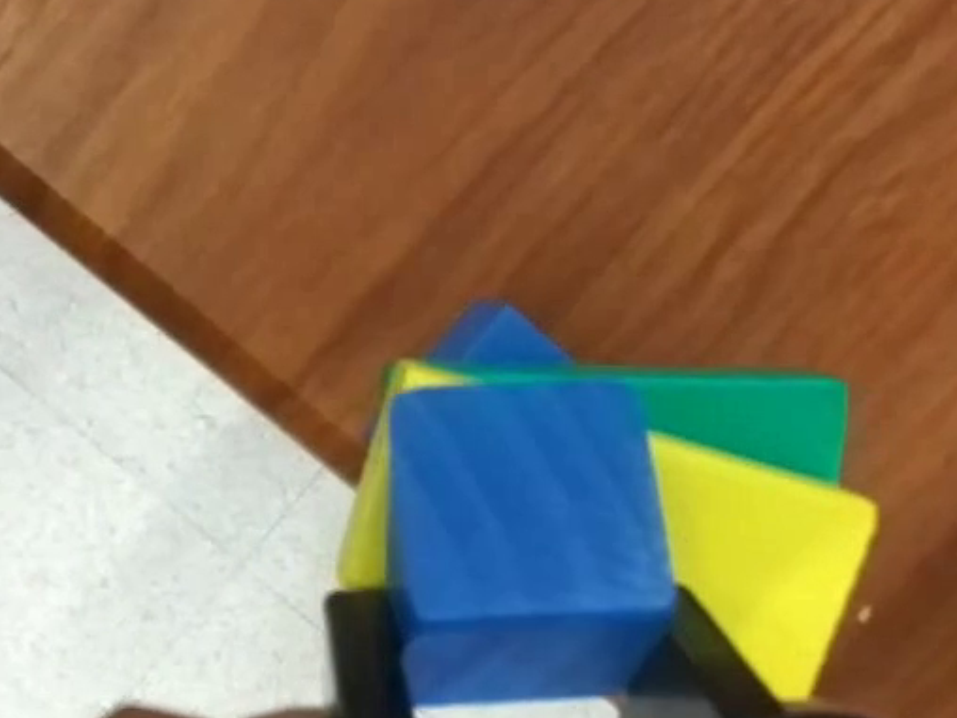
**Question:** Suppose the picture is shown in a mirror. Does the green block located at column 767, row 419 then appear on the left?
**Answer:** yes

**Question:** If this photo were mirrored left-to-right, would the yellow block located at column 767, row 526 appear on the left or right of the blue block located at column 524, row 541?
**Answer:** left

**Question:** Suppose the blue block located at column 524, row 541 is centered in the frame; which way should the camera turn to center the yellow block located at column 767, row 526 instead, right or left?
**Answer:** right

